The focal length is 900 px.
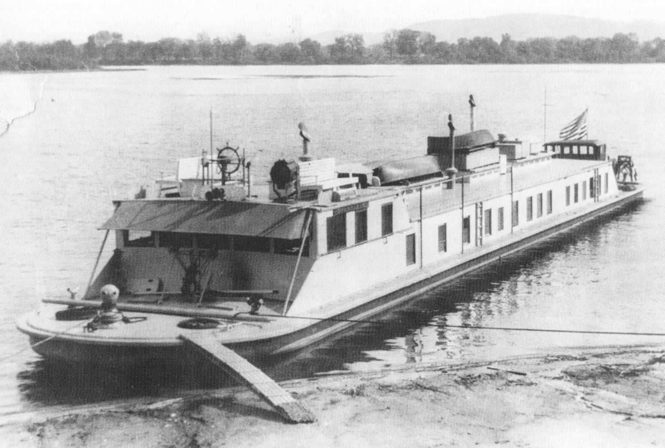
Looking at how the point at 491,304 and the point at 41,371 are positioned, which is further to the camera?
the point at 491,304

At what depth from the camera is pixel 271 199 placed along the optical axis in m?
25.0

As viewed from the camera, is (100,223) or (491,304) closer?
(491,304)

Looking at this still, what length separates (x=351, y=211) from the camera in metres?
25.0

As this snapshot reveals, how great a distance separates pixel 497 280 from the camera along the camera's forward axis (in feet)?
108

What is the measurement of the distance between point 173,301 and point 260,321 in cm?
284

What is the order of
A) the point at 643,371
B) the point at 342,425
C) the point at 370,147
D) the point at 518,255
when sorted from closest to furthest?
the point at 342,425
the point at 643,371
the point at 518,255
the point at 370,147

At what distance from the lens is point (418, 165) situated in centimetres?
3525

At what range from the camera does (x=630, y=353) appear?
2250 centimetres

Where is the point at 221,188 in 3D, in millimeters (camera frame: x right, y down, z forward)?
(-3019, -972, 24359)

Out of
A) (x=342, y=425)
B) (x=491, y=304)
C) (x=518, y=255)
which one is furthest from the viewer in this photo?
(x=518, y=255)

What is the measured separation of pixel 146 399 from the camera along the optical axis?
20.0 m

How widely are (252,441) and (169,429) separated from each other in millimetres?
1900

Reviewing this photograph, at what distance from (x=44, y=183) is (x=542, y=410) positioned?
150 ft

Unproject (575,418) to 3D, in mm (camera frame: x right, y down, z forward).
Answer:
(4617, 3693, 17109)

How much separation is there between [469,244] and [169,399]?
17035mm

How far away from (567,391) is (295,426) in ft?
19.9

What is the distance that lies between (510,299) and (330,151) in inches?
1813

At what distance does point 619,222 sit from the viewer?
152 feet

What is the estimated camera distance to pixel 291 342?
2186cm

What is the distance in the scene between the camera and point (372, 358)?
2359cm

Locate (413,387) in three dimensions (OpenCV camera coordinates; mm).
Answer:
(1733, 3494, 19266)

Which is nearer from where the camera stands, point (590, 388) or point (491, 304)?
point (590, 388)
